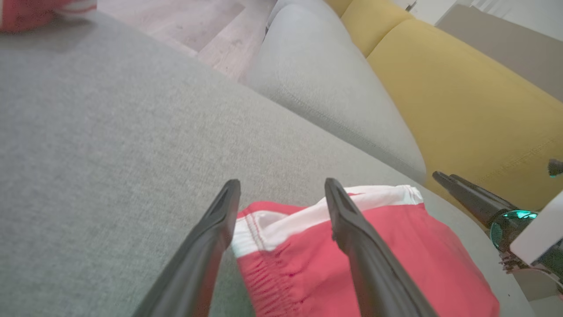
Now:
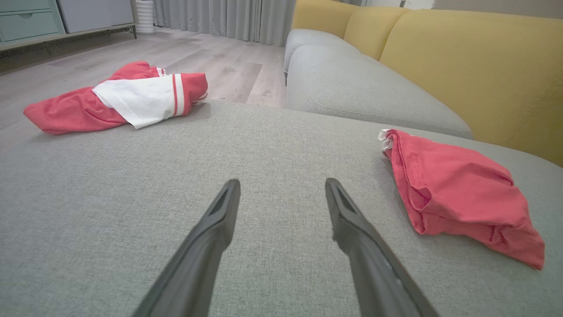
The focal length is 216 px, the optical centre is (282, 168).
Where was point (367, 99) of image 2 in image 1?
[341, 102]
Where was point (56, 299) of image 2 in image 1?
out of view
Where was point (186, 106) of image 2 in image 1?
[13, 15]
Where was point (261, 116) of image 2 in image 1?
[177, 80]
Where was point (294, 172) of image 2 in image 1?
[166, 234]
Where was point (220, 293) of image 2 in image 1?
out of view
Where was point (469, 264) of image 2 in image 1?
out of view
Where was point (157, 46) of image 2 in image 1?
out of view
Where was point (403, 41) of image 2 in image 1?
[396, 48]
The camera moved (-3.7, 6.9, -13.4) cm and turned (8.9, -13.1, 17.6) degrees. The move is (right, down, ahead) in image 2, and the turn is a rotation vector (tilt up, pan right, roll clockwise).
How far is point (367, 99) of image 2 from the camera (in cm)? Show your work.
Match in image 1: (341, 102)
Lens distortion: small
Corrected for the turn = (341, 102) rotated by (-8.9, 13.1, -17.6) degrees = (375, 110)
Disparity in y = 110 − 99 = 11 px
Pixels from centre = 110 − 168 = -58 px
Depth = (focal length × move down − pixels from centre × move ahead) ÷ disparity = (216 × 6.9 − (-58) × (-13.4)) ÷ 11 = (1490.4 − 777.2) ÷ 11 = 713.2 ÷ 11 = 64.8 cm
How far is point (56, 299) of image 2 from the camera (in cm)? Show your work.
Match in image 1: out of view, so can't triangulate
Depth ≈ 13.8 cm
